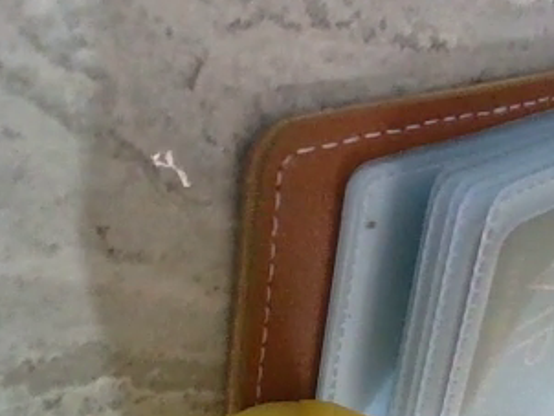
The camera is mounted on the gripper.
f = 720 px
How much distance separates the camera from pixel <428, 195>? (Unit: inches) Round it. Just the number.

3

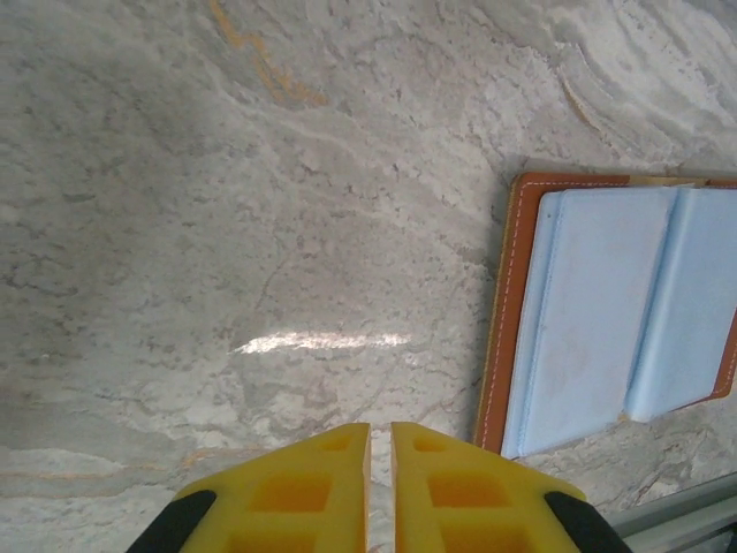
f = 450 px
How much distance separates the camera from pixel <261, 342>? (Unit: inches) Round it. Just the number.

5

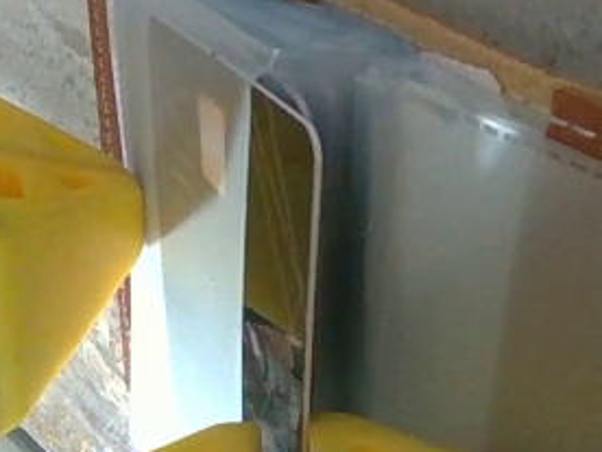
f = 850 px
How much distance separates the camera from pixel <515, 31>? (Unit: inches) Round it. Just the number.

4

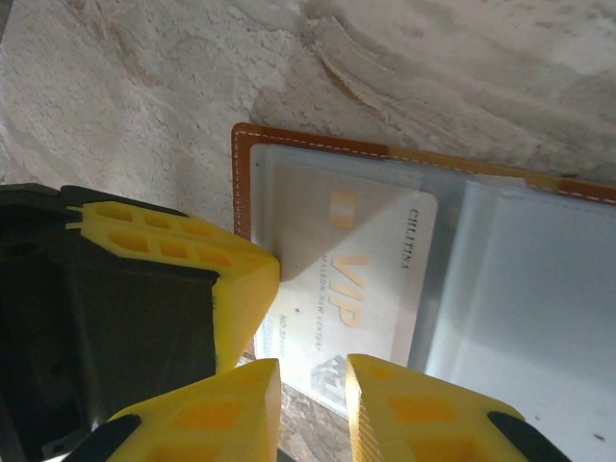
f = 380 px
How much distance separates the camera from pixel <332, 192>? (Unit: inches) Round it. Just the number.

5

